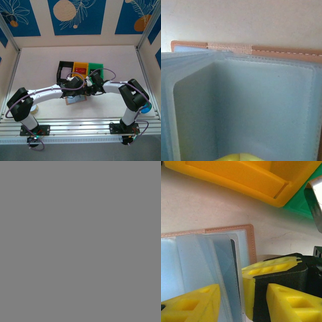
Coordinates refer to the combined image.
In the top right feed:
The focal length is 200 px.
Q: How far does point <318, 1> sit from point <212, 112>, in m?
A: 0.082 m
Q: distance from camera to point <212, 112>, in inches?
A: 4.8 in
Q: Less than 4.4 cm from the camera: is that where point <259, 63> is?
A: no
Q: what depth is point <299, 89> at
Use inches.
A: 3.5 in
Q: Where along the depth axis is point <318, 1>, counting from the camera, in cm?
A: 8.2 cm
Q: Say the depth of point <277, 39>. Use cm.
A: 9.9 cm
